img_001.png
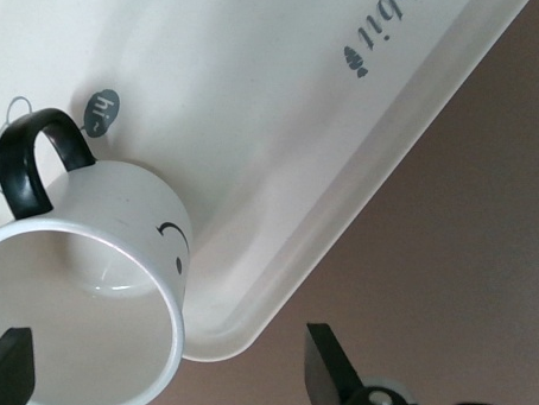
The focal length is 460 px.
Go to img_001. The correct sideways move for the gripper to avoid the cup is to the right.
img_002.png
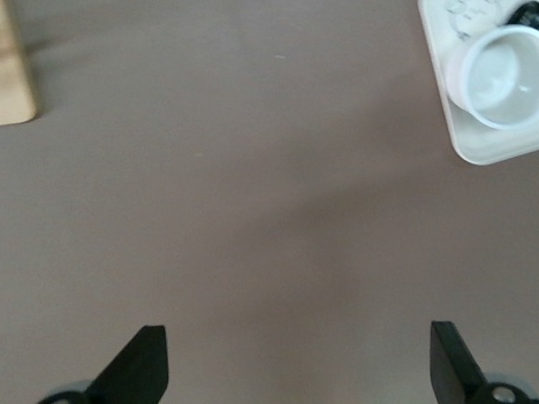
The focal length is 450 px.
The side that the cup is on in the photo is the right.
